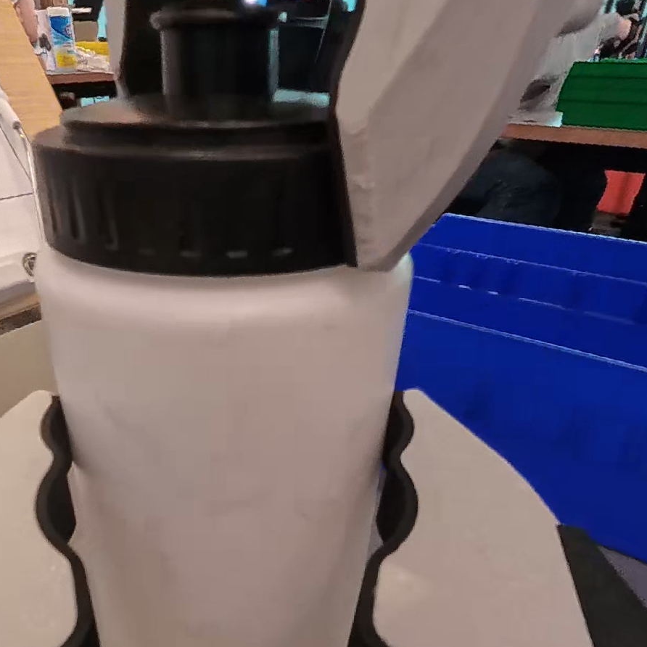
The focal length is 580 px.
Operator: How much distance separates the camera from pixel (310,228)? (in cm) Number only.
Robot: 8.8
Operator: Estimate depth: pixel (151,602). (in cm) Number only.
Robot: 10.7
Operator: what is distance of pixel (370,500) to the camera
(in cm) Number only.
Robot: 12.3
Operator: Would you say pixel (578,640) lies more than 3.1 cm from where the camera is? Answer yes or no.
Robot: Yes
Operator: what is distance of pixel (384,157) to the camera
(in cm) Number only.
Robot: 8.2
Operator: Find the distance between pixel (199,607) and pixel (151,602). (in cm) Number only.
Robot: 1.1
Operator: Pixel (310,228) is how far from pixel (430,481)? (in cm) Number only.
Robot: 4.5
